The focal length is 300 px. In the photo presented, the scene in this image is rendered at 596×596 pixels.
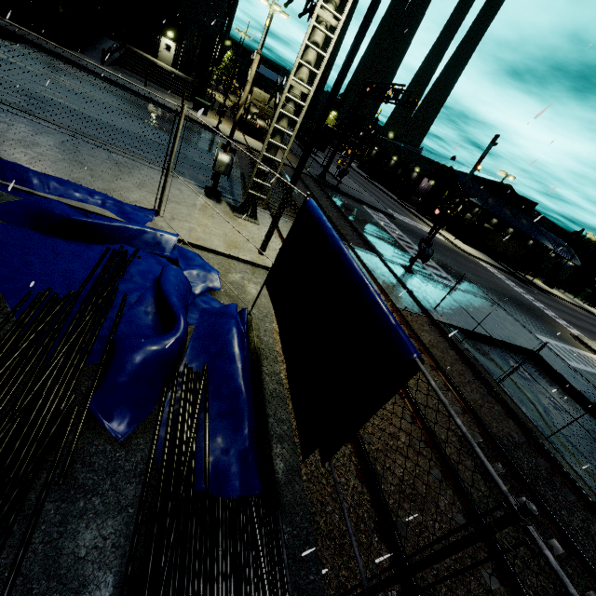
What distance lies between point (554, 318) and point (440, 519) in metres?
34.2

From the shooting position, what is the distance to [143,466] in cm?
385

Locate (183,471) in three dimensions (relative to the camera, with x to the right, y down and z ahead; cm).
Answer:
(-142, 217, 372)

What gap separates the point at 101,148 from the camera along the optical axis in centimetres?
1092

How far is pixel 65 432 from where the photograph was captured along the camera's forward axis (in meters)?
3.68

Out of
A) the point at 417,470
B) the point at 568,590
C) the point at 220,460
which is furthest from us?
the point at 417,470

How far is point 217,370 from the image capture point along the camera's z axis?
17.5 feet

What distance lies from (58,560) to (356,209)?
27.6 metres

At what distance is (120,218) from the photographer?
7852 millimetres

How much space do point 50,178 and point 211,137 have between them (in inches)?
718

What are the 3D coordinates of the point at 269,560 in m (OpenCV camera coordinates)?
(-0.34, 3.09, 3.52)

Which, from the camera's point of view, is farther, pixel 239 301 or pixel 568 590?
pixel 239 301

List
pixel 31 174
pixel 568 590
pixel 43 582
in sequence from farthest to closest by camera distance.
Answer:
pixel 31 174
pixel 43 582
pixel 568 590

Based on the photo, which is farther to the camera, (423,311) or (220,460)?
(423,311)

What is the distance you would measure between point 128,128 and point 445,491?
19.2 metres

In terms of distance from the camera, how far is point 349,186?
3581cm

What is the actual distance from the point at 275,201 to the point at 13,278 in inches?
506

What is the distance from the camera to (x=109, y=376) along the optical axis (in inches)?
164

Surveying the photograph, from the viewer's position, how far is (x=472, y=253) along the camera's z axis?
3944 cm

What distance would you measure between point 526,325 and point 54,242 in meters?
26.4

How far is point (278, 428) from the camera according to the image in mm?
5195

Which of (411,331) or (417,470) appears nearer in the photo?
(417,470)

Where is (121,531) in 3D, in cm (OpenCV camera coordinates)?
(-194, 256, 327)
